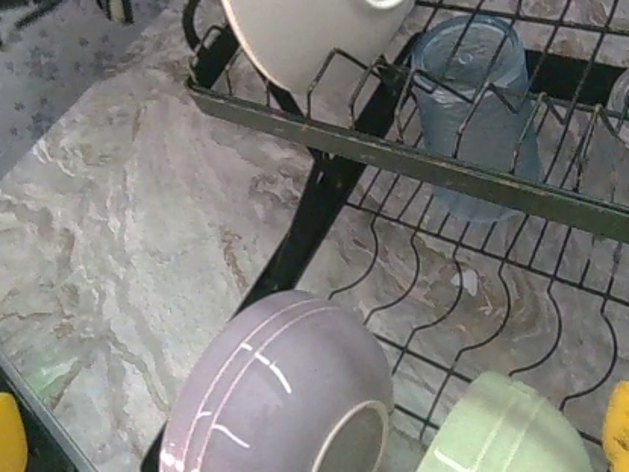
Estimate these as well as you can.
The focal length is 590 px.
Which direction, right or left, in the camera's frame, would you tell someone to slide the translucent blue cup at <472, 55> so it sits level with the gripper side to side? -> Left
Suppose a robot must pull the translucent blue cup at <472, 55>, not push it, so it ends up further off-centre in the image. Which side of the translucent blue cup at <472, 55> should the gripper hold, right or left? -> Right
